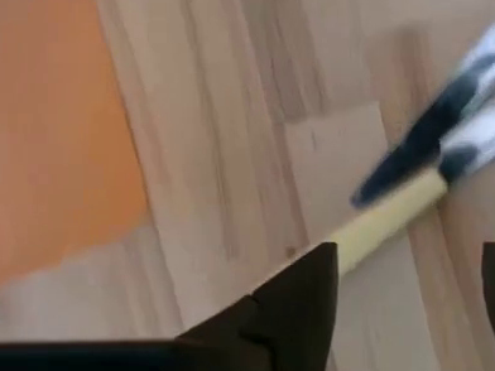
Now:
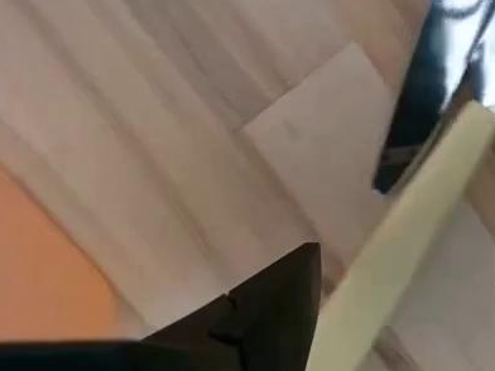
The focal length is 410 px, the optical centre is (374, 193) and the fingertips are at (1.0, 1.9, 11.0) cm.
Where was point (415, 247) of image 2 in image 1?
[359, 252]
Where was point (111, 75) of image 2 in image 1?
[217, 60]
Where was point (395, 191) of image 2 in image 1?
[362, 210]
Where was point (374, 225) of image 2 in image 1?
[338, 226]
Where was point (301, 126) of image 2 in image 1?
[321, 144]
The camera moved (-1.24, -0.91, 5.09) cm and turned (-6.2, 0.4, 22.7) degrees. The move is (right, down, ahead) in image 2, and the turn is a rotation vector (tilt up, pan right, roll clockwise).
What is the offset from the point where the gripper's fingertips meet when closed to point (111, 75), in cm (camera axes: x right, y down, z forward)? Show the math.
Same point in image 1: (217, 60)
Lens distortion: small
Without the rotation = (217, 60) rotated by (6.2, -0.4, -22.7) degrees = (159, 85)
Shift in x = 159 - 111 = 48 px
Pixels from centre = 159 - 374 = -215 px
Depth = (focal length * move right - pixels from centre * move ahead) / shift = (410 * (-1.24) - (-215) * 5.09) / 48 = (-508.4 - (-1094.35)) / 48 = 585.95 / 48 = 12.2 cm
Right of the camera = (x - centre x) * depth / focal length = (111 - 374) * 12.2 / 410 = -7.8 cm
Down from the camera = (y - centre y) * depth / focal length = (75 - 193) * 12.2 / 410 = -3.5 cm
Offset = (right, down, depth) - fingertips = (-7.8, -3.5, 12.2) - (1.0, 1.9, 11.0) = (-8.8, -5.4, 1.2) cm
Between the fingers? no
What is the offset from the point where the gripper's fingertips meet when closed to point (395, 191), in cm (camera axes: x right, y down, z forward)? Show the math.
Same point in image 1: (362, 210)
Lens distortion: small
Without the rotation = (362, 210) rotated by (6.2, -0.4, -22.7) degrees = (358, 171)
Shift in x = 358 - 395 = -37 px
Pixels from centre = 358 - 374 = -16 px
Depth = (focal length * move right - pixels from centre * move ahead) / shift = (410 * (-1.24) - (-16) * 5.09) / (-37) = (-508.4 - (-81.44)) / (-37) = -426.96 / (-37) = 11.5 cm
Right of the camera = (x - centre x) * depth / focal length = (395 - 374) * 11.5 / 410 = 0.6 cm
Down from the camera = (y - centre y) * depth / focal length = (191 - 193) * 11.5 / 410 = -0.1 cm
Offset = (right, down, depth) - fingertips = (0.6, -0.1, 11.5) - (1.0, 1.9, 11.0) = (-0.4, -2.0, 0.5) cm
Between the fingers? maybe
